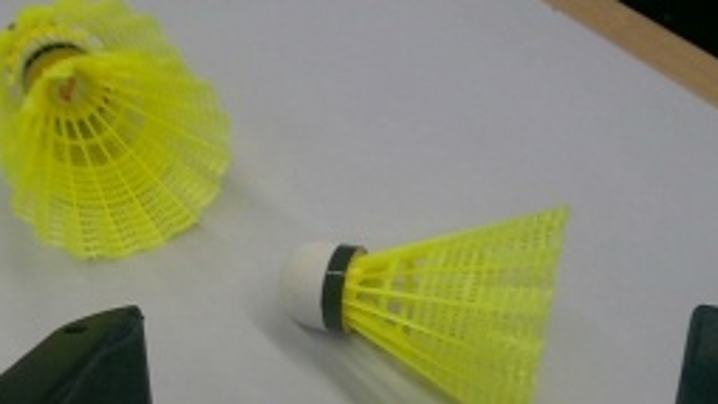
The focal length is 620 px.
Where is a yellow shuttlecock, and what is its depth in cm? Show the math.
Position in the image: (103, 120)
Edge pixels: (42, 7), (159, 242)
Span in the image = sqrt((159 - 42)**2 + (242 - 7)**2) = 263 px
Physical span ~ 8.1 cm
Distance from the camera = focal length * physical span / span in the image = 620 * 8.1 / 263 = 19.1 cm
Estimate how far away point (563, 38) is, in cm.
33.5
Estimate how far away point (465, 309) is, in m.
0.150
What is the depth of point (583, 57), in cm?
32.5
